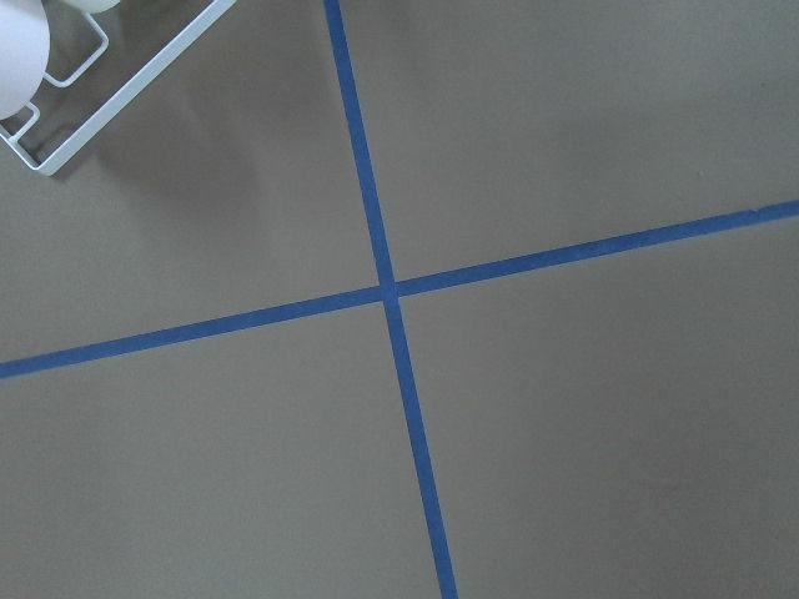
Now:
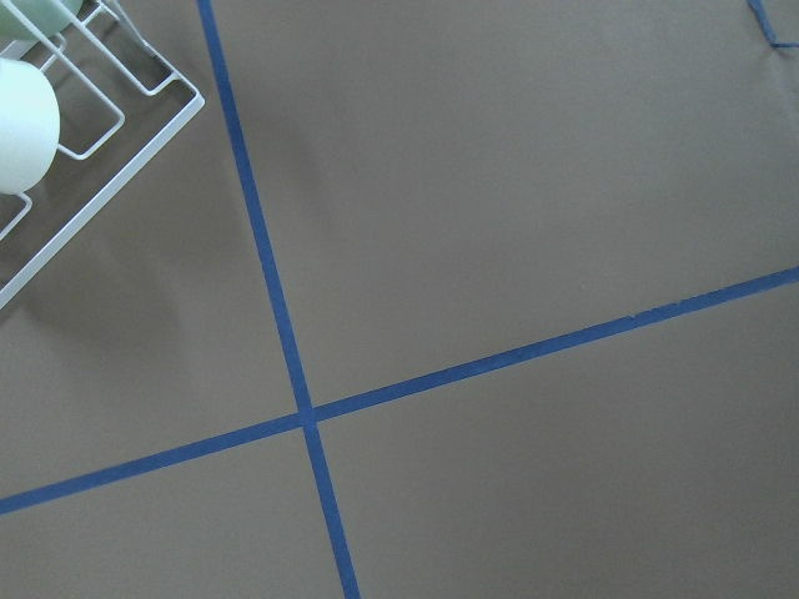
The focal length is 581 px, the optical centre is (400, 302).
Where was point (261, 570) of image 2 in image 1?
[332, 443]
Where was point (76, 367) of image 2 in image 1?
[150, 222]
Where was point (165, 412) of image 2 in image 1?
[240, 275]
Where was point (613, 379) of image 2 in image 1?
[725, 277]
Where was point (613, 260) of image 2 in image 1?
[740, 145]
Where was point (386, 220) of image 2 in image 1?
[488, 84]
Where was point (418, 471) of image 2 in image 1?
[503, 357]
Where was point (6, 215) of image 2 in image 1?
[81, 54]
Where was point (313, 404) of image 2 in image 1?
[396, 279]
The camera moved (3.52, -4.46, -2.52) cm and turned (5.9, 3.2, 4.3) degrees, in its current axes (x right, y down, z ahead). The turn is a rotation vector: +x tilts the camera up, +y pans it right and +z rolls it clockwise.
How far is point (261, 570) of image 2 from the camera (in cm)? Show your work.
Match in image 1: (332, 443)
Lens distortion: small
Corrected for the turn = (332, 443) rotated by (-5.9, -3.2, -4.3) degrees = (310, 516)
Shift in y = 516 - 570 = -54 px
Pixels from centre = 516 - 302 = 214 px
Depth = (focal length * move down - pixels from centre * move ahead) / shift = (581 * (-4.46) - 214 * (-2.52)) / (-54) = (-2591.26 - (-539.28)) / (-54) = -2051.98 / (-54) = 38.0 cm
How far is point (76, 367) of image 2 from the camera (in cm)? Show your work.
Match in image 1: (150, 222)
Lens distortion: small
Corrected for the turn = (150, 222) rotated by (-5.9, -3.2, -4.3) degrees = (109, 301)
Shift in y = 301 - 367 = -66 px
Pixels from centre = 301 - 302 = -1 px
Depth = (focal length * move down - pixels from centre * move ahead) / shift = (581 * (-4.46) - (-1) * (-2.52)) / (-66) = (-2591.26 - 2.52) / (-66) = -2593.78 / (-66) = 39.3 cm
